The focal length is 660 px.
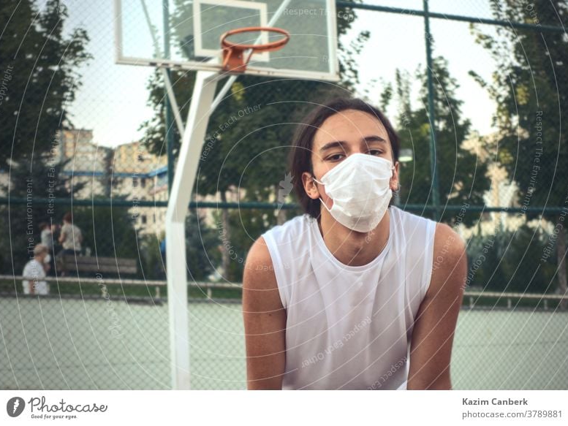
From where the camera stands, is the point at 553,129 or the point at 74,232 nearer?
the point at 74,232

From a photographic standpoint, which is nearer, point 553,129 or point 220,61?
point 220,61

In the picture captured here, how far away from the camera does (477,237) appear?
4640 mm

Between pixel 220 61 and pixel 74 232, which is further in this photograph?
pixel 74 232

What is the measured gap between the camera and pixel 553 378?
14.8ft

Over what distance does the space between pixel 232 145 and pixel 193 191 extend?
1.26 feet

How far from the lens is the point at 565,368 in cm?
462

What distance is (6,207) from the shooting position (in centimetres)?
351

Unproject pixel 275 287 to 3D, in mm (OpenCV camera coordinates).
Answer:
(-26, 240, 2133)

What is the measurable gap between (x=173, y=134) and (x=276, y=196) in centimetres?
74

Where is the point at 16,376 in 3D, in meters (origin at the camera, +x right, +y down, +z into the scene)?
(-1.46, 0.89, 3.62)

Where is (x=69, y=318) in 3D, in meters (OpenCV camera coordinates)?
(-1.23, 0.61, 3.80)

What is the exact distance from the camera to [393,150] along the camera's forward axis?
2498mm

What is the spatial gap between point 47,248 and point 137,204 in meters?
0.55

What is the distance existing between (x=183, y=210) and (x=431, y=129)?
192 centimetres

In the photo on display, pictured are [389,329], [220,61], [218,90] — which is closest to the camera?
[389,329]

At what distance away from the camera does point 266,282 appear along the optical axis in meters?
2.12

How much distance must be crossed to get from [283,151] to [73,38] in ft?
4.44

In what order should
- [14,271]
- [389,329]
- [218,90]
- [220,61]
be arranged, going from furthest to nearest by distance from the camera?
[218,90]
[14,271]
[220,61]
[389,329]

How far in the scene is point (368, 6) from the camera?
4.13 metres

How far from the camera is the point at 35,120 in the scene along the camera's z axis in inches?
143

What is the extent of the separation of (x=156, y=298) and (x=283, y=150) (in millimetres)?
1168

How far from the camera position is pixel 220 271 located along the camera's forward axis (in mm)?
4153
